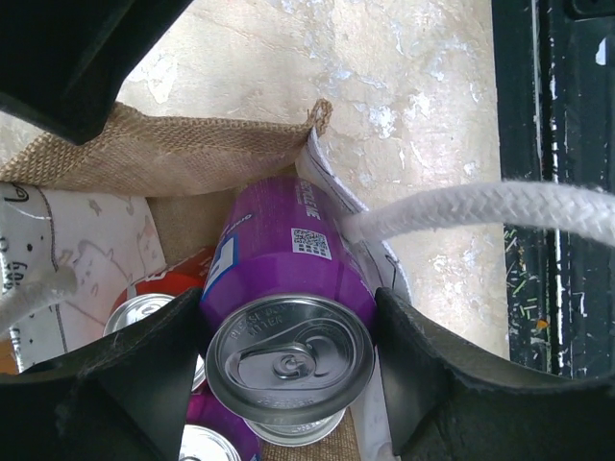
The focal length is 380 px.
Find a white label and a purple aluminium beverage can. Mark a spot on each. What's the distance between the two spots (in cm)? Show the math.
White label: pixel (308, 242), depth ≈ 12.9 cm
Purple aluminium beverage can: pixel (289, 304), depth ≈ 11.2 cm
Difference in the image plane ≈ 1.9 cm
Depth difference = 12.9 - 11.2 = 1.7 cm
Straight-line distance = √(difference in the image plane² + depth difference²) = √(1.9² + 1.7²) = 2.5 cm
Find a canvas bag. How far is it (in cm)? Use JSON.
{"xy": [186, 163], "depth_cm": 17.3}
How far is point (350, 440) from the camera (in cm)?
25.0
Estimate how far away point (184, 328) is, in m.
0.114
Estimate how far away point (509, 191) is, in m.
0.079
